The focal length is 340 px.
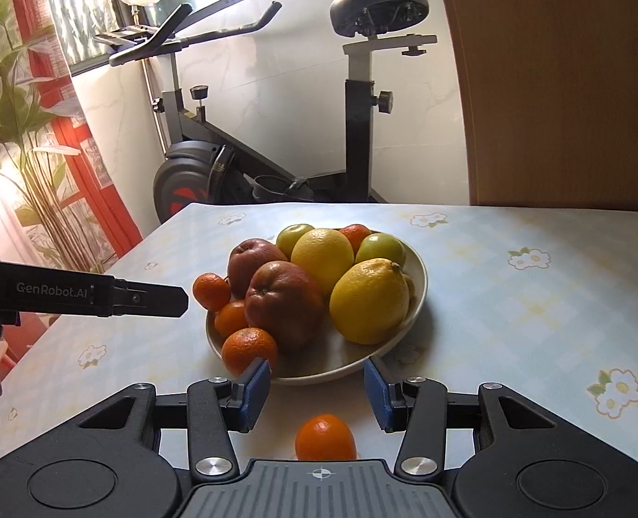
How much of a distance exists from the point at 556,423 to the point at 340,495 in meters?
0.05

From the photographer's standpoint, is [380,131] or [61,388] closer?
[61,388]

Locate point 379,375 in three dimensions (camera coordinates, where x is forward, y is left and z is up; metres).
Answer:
(0.113, -0.021, -0.039)

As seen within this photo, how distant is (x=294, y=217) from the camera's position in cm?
50.2

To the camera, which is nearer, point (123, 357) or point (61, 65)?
point (123, 357)

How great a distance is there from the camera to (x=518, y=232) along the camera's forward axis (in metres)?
0.34

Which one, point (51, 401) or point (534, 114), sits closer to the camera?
point (51, 401)

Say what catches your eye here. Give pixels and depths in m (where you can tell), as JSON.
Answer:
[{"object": "cream plate", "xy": [420, 267], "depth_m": 0.292}, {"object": "exercise bike", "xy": [360, 131], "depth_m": 0.786}, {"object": "wooden door", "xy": [558, 82], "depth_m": 0.304}, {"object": "plant", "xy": [16, 110]}, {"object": "loose mandarin", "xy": [326, 437], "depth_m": 0.176}]

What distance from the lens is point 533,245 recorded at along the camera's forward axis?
1.040 ft

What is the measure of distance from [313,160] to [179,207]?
50.9cm

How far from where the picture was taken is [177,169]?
106.7 cm

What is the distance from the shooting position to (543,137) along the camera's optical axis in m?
0.35

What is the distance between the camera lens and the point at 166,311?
0.19 m

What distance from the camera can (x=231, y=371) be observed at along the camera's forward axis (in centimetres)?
22.2

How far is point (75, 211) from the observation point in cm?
74.6

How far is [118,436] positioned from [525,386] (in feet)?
0.77

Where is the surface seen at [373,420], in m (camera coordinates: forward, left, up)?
(0.212, -0.036, -0.106)

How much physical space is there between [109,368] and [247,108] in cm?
110.7
